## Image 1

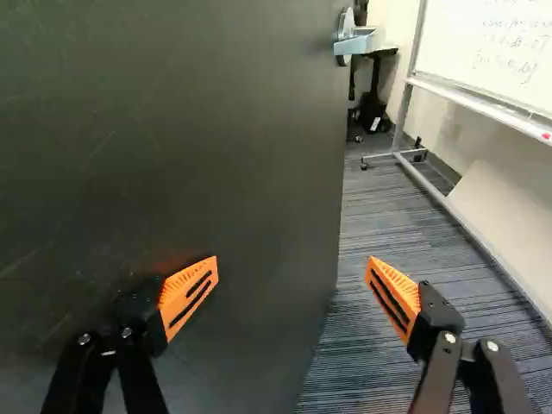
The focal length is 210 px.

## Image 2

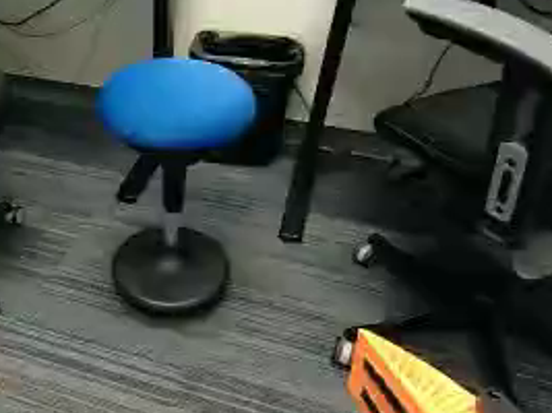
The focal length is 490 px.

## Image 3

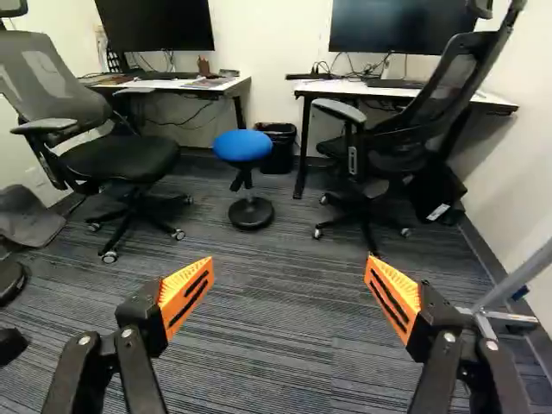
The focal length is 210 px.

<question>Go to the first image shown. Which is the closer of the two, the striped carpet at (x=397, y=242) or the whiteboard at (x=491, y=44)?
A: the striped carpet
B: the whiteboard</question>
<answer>B</answer>
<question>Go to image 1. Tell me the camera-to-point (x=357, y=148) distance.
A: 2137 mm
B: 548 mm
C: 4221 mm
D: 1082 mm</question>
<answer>A</answer>
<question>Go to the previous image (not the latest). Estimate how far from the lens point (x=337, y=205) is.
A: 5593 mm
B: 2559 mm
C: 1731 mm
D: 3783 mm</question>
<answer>C</answer>
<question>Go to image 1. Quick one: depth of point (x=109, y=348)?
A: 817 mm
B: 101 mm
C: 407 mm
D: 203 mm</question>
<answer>B</answer>
